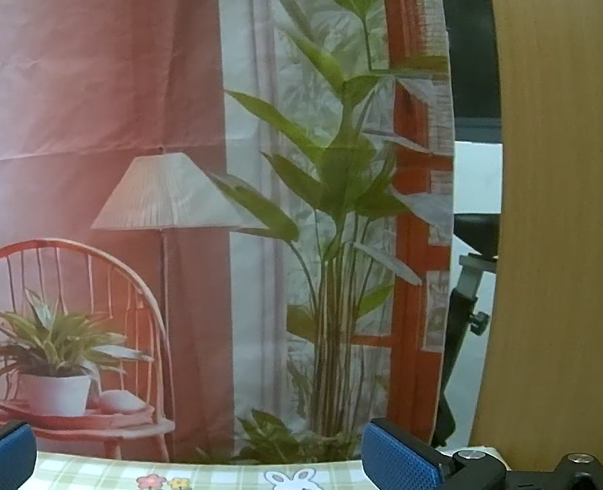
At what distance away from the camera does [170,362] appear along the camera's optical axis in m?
0.843

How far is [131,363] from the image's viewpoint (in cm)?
83.2

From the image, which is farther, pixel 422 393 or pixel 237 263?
pixel 422 393

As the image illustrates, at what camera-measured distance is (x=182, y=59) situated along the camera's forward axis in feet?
2.493

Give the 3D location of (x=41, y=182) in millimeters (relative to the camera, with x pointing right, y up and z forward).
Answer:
(-427, 114, 755)

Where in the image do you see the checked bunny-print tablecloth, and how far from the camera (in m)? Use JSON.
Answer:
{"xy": [222, 484], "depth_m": 0.637}

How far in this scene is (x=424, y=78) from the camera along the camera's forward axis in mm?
818

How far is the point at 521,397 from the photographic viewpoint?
68.0cm

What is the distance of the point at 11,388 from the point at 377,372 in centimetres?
69.0

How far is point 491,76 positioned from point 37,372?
150.5cm

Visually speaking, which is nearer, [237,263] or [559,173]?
[559,173]

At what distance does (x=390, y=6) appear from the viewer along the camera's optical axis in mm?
791

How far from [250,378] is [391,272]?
1.017 feet

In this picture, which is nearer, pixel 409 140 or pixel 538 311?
pixel 538 311

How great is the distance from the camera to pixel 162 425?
0.862 m

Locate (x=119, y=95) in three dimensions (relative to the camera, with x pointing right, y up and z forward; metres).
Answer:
(-0.284, 0.250, 0.753)

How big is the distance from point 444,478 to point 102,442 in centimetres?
91.2

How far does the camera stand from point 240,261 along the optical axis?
0.827 metres
